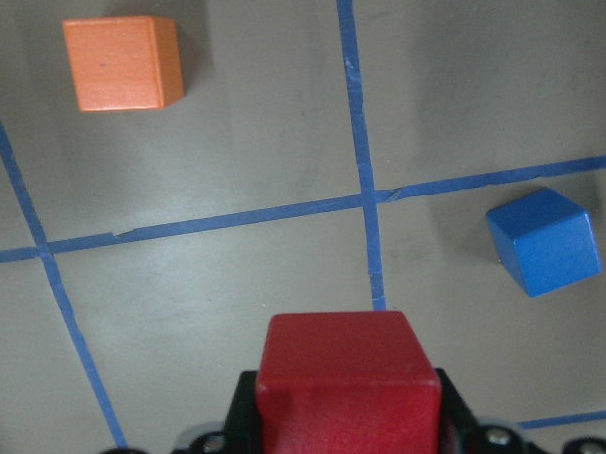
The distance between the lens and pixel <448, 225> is 34.4cm.
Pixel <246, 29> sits 29.3cm from the camera.
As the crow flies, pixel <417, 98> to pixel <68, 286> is 29.8cm.
